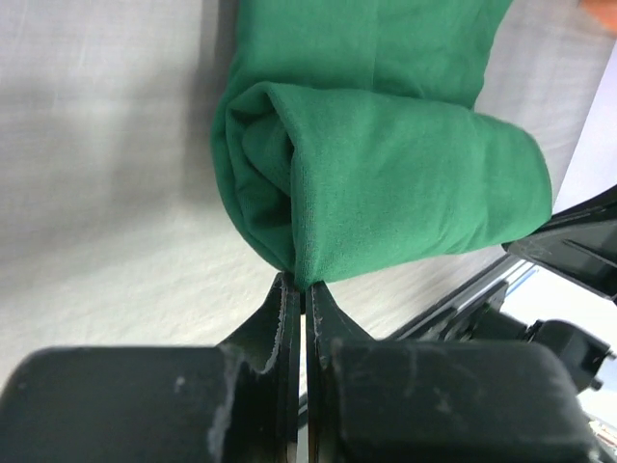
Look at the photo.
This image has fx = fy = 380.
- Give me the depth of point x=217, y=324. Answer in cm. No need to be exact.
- Approximately 21 centimetres.
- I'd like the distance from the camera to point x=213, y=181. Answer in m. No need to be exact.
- Approximately 0.18 metres.
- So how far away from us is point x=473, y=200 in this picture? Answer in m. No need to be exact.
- Approximately 0.21 metres.
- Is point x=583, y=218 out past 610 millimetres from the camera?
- Nope.
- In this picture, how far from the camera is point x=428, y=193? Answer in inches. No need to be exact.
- Approximately 7 inches.
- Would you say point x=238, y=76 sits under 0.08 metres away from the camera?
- Nope.
